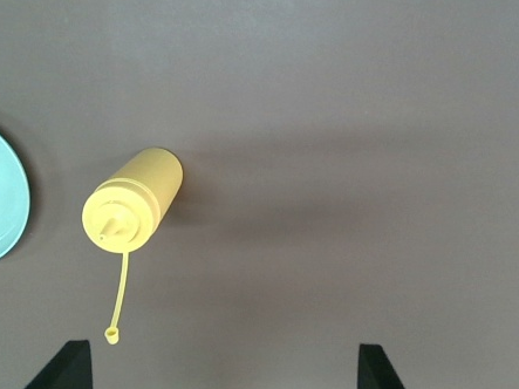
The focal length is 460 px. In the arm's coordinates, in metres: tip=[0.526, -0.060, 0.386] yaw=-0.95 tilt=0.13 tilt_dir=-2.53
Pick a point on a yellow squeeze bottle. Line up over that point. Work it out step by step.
Yellow squeeze bottle: pixel (124, 210)
Where the gripper would land: (247, 158)
Offset right in the picture ≈ -0.099 m
Offset up in the picture ≈ -0.011 m
Picture right, in the arm's axes = (cos(yaw), sin(yaw)) = (cos(-0.95), sin(-0.95)) = (0.582, -0.813)
Picture up, in the arm's axes = (-sin(yaw), cos(yaw)) = (0.813, 0.582)
Move = offset right × picture right + offset up × picture up = -0.099 × (0.582, -0.813) + (-0.011) × (0.813, 0.582) = (-0.067, 0.074) m
New position = tip + move = (0.526, -0.060) + (-0.067, 0.074) = (0.459, 0.014) m
Length of the move = √((-0.067)² + 0.074²) = 0.100 m
Lined up before moving (within 0.02 m)? 0.100 ≥ 0.02, so no
